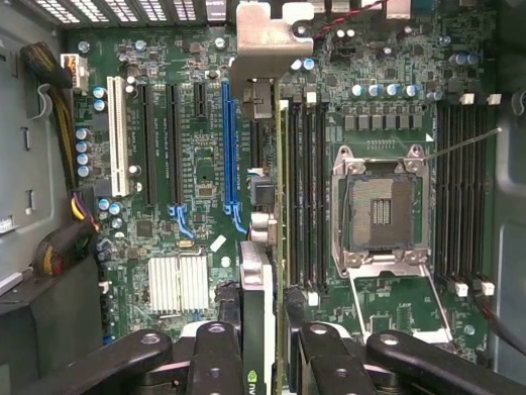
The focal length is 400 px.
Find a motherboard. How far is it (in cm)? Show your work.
Pixel: (180, 165)
Opposite edges: (96, 205), (492, 181)
Apparent size = √((492 - 96)² + (205 - 181)²) = 397 px
True size ≈ 30.5 cm
Depth = focal length × true size / apparent size = 400 × 30.5 / 397 = 30.7 cm
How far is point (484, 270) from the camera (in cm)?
31.2
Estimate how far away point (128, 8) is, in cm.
25.2
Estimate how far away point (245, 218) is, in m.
0.303
